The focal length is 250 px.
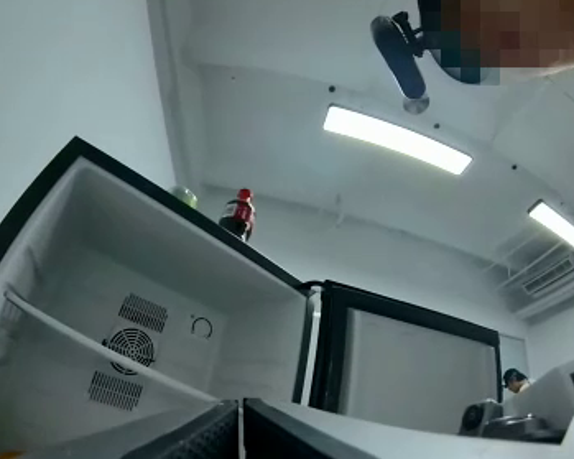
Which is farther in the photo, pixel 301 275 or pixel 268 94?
pixel 301 275

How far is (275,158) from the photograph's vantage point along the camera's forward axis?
2720mm

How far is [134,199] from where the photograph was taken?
0.243 m

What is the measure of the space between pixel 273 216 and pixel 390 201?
4.654ft

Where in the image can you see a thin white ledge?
[99, 351]

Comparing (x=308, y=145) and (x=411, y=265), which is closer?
(x=308, y=145)

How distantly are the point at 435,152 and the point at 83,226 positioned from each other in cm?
219.7

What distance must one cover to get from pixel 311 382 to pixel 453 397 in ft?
0.858

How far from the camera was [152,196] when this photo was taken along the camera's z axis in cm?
24.9

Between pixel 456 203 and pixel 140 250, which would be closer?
pixel 140 250

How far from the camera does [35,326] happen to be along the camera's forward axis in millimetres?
225

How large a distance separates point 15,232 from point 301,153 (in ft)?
8.709

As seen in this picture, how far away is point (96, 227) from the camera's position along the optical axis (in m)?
0.289

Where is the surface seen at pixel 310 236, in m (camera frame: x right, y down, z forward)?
(0.283, 0.078, 3.079)

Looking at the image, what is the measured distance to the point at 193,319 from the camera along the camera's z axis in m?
0.436

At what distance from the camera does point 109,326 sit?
0.315 m

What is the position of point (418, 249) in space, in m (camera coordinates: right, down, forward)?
(1.837, 0.232, 3.379)

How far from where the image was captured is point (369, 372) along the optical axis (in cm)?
32.1
